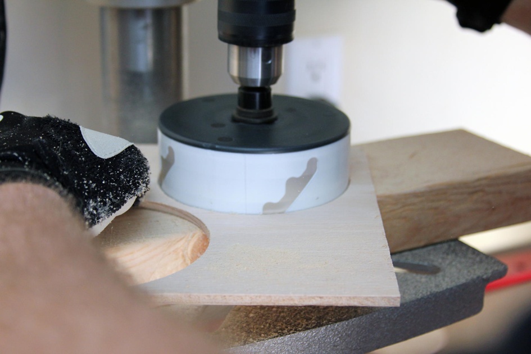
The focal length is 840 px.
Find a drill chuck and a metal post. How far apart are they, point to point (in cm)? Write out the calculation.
Drill chuck: pixel (255, 65), depth: about 60.6 cm
Metal post: pixel (140, 68), depth: about 80.0 cm
Gap in the image plane: about 11.4 cm
Depth gap = 80.0 - 60.6 = 19.4 cm
Total distance = sqrt(gap in the image plane^2 + depth gap^2) = sqrt(11.4^2 + 19.4^2) = 22.5 cm
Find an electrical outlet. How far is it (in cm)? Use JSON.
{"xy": [314, 68], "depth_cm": 107.6}
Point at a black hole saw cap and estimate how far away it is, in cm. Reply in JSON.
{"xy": [248, 136], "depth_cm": 60.9}
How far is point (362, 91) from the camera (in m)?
1.113
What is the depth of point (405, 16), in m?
1.059
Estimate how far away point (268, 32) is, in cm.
58.5
